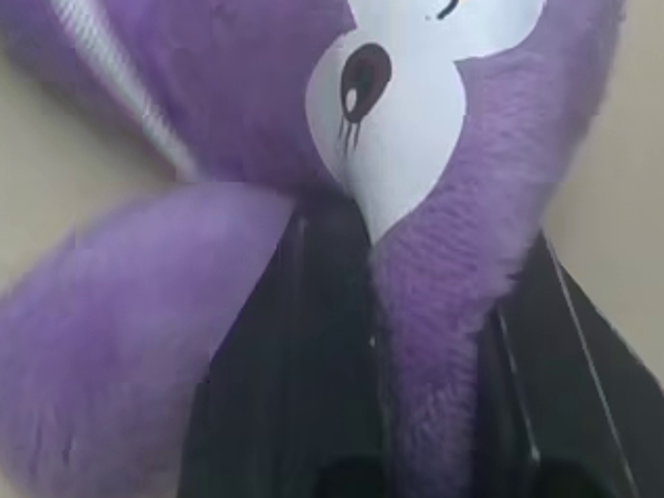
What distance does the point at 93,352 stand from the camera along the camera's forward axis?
8.7 centimetres

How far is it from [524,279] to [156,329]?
3.9 cm

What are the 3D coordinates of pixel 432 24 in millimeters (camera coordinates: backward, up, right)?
(-83, 23, 10)

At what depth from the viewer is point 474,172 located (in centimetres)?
7.3

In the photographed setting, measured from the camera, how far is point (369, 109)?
8.3 centimetres

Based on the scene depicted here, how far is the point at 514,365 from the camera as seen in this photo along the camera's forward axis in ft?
0.207

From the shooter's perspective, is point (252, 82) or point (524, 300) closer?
point (524, 300)

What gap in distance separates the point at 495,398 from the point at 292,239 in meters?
0.025

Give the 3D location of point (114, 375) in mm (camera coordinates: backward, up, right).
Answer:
(-85, -13, -22)

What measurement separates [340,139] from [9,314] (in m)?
0.045

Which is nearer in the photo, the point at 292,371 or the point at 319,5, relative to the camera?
the point at 292,371

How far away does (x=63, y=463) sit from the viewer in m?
0.089

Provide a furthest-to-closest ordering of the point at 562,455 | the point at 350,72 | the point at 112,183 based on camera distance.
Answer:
the point at 112,183 → the point at 350,72 → the point at 562,455

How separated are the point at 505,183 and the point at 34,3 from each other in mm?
82

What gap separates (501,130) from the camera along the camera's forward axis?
76 mm

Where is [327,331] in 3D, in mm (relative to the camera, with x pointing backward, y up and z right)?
(-65, -6, 0)

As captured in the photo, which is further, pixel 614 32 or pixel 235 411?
pixel 614 32

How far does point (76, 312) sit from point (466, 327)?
4.4cm

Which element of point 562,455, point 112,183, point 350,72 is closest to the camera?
point 562,455

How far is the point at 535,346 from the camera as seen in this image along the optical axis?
0.064 metres

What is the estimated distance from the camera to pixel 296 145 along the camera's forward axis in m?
0.096

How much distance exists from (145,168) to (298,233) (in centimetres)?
5.3

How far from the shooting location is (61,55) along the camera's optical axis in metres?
0.121
